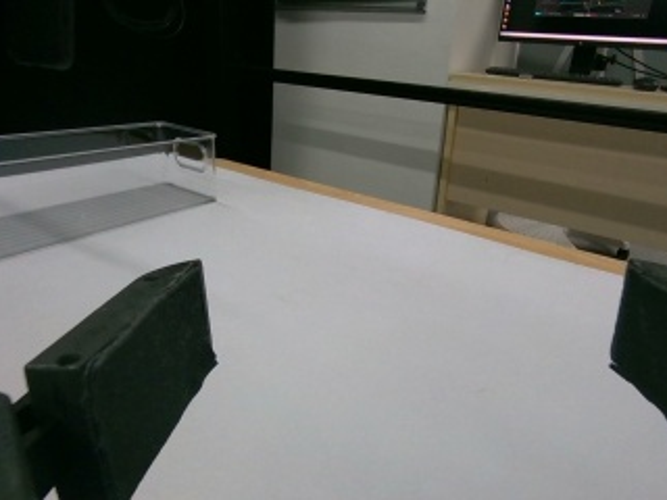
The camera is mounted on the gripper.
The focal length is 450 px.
[request] Does the surface at x=44, y=176 appear closer to the camera than the surface at x=453, y=71 in this picture?
[reply] yes
[request] Which is closest to the camera between the surface at x=428, y=176 and the surface at x=117, y=96?
[reply] surface at x=117, y=96
[request] closer to camera: the surface at x=384, y=21 or the surface at x=572, y=438?
[reply] surface at x=572, y=438
[request] Quick one: depth of the surface at x=428, y=159, in meters? Number only.
[reply] 1.55
[request] dist the surface at x=428, y=176 to the surface at x=44, y=176, in meters? Number only.
[reply] 1.33
[request] I'm wondering how far the surface at x=572, y=438 is from the surface at x=428, y=159. Give it in meters. Number only.
[reply] 1.42
